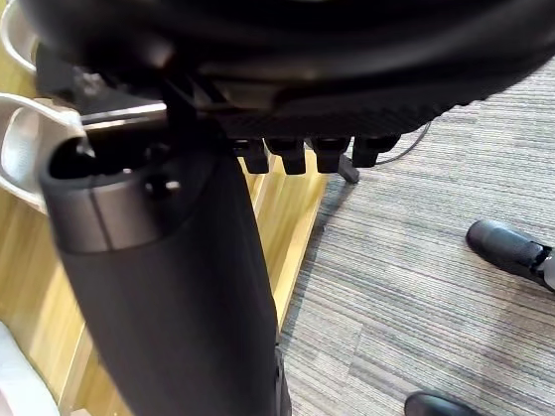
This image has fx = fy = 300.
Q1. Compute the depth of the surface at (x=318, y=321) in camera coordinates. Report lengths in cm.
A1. The surface at (x=318, y=321) sits 61.1 cm from the camera.

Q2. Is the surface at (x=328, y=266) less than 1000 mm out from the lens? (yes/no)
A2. Yes

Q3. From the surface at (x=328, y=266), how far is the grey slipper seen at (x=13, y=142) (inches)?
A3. Straight-line distance, the surface at (x=328, y=266) to the grey slipper seen at (x=13, y=142): 20.5 in.

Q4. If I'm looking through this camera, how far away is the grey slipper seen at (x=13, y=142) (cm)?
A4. Along the camera's viewing axis, the grey slipper seen at (x=13, y=142) is 26.2 cm out.

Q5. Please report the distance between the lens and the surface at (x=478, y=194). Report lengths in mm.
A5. The surface at (x=478, y=194) is at a depth of 511 mm.

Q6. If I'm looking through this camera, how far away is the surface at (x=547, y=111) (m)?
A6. Seen from the camera, the surface at (x=547, y=111) lies at a depth of 0.481 m.

